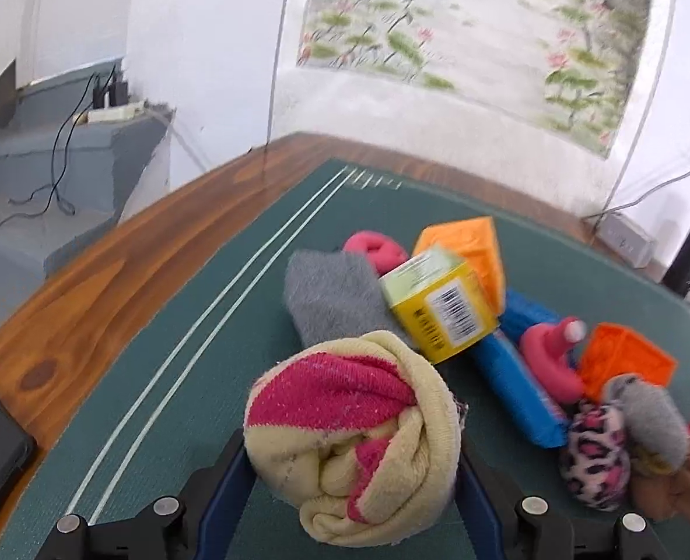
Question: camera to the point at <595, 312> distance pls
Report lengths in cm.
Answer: 32.2 centimetres or so.

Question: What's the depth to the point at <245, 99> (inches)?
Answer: Estimated at 27.8 inches.

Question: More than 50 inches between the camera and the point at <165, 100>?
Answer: No.

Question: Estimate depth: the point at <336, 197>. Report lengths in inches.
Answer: Its depth is about 16.3 inches.

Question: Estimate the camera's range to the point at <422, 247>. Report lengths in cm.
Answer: The camera is 24.9 centimetres from the point at <422, 247>.

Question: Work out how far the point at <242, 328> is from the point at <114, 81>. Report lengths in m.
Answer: It comes to 0.888 metres.

